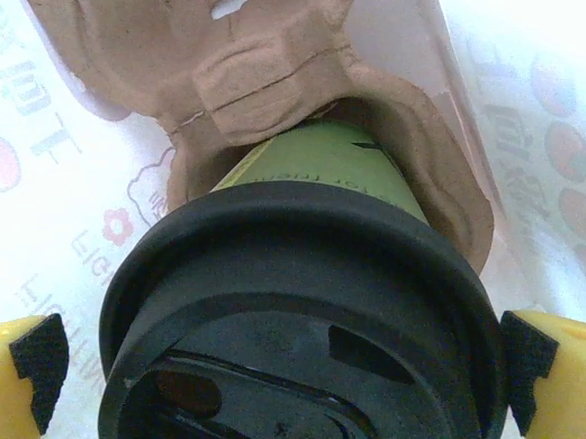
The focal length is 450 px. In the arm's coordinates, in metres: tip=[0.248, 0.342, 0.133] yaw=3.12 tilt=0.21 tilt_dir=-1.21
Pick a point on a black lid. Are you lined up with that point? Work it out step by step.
Black lid: at (306, 310)
Spot straight below the gripper: (279, 337)
Error right in the image ~ 0.006 m
Error up in the image ~ 0.018 m
Image right, in the arm's axes = (cos(yaw), sin(yaw)) = (cos(3.12), sin(3.12)) = (-1.000, 0.022)
Image up, in the arm's axes = (-sin(yaw), cos(yaw)) = (-0.022, -1.000)
Move = error right * image right + error up * image up = 0.006 * (-1.000, 0.022) + 0.018 * (-0.022, -1.000) = (-0.006, -0.018) m
Goal = tip + move = (0.248, 0.342) + (-0.006, -0.018) = (0.242, 0.324) m
Length of the move = sqrt((-0.006)**2 + (-0.018)**2) = 0.019 m
Lined up (within 0.02 m)? 0.019 < 0.02, so yes
